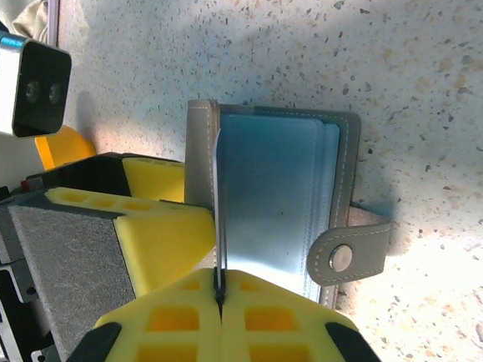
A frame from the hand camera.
- distance camera to the card holder seen at (302, 178) (mm): 142
- the card holder seen at (302, 178) sideways correction (mm; positive means right): 35
